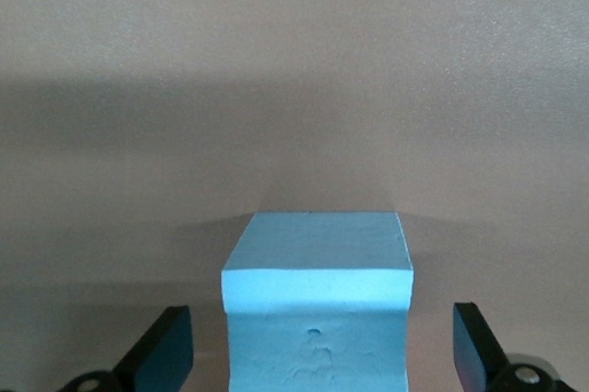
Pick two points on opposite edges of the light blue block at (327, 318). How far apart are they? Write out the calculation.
Physical size ≈ 5.3 cm
Endpoints: (228, 318), (406, 318)
Size in pixels = 406 - 228 = 178 px
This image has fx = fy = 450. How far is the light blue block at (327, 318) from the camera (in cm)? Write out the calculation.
Depth = focal length · physical size / size in pixels = 450 · 5.3 / 178 = 13.4 cm
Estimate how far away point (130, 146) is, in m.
0.186
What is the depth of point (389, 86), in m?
0.184
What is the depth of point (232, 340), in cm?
13.3
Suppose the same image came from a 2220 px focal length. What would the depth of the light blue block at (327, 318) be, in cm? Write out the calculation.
Depth = focal length · physical size / size in pixels = 2220 · 5.3 / 178 = 66.1 cm
